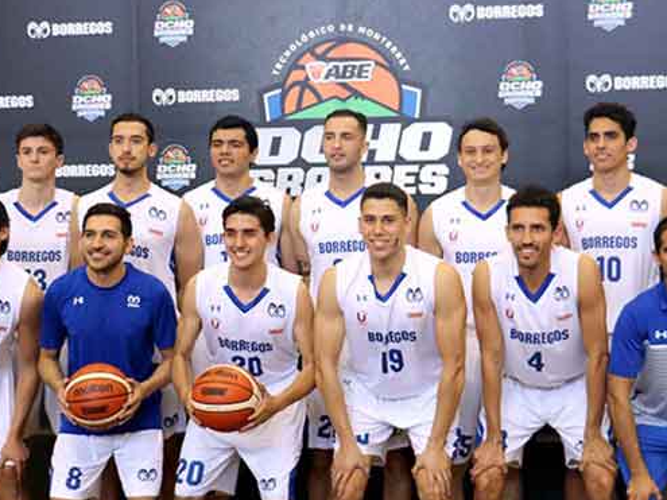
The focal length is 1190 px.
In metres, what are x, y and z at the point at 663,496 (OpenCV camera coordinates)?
(1.16, 0.86, 4.12)

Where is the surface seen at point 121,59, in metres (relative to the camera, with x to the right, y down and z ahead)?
(-1.03, -0.92, 5.81)

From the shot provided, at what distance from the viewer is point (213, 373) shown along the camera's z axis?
4.18 metres

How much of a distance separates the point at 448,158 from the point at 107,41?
1.76 metres

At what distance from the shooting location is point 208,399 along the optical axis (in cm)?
410

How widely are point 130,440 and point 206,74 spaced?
80.1 inches

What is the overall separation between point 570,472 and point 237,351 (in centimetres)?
135

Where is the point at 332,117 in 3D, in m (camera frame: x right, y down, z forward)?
(-0.01, -0.53, 4.78)

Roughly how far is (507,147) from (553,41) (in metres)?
0.72

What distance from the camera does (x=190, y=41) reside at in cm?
576

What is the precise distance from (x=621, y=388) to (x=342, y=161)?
1.50 meters

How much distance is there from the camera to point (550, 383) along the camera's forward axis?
14.3ft

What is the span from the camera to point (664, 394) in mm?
4129

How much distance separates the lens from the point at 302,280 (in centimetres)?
453

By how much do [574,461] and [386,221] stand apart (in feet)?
3.71

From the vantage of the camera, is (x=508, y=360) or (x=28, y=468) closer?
(x=508, y=360)

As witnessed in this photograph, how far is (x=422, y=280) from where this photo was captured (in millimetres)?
4323

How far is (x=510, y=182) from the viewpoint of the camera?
5457 millimetres

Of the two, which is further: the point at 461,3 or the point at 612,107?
the point at 461,3

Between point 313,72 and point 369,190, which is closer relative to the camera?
point 369,190

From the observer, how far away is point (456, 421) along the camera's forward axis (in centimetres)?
442
